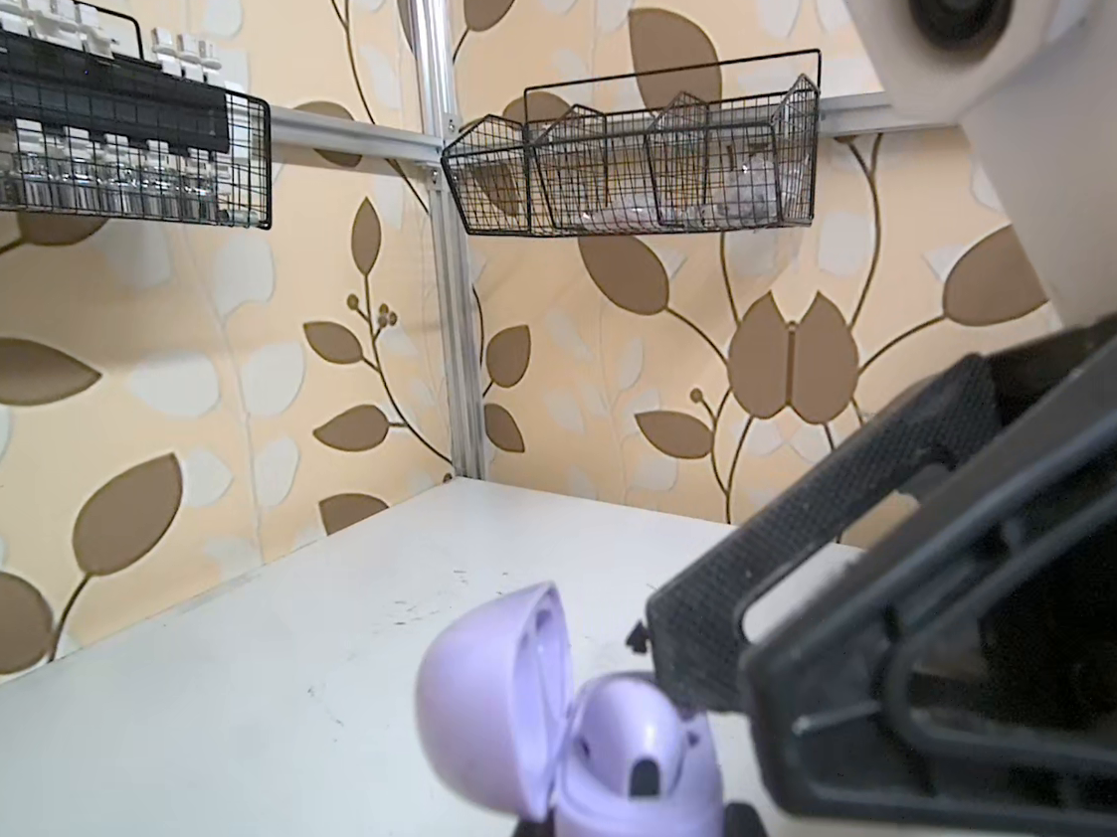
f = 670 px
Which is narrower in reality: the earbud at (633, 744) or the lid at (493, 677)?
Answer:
The earbud.
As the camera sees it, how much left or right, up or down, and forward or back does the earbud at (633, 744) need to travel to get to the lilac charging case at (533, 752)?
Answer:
Left: 1.2cm; down: 0.1cm; forward: 0.0cm.
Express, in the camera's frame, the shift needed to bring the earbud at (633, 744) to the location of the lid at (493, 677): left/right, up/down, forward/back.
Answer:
Left: 1.7cm; up: 0.7cm; forward: 0.1cm.
